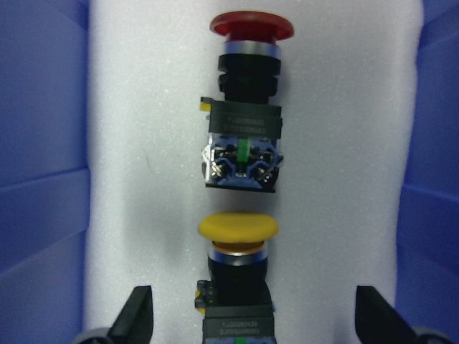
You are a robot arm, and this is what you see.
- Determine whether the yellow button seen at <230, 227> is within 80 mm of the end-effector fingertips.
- yes
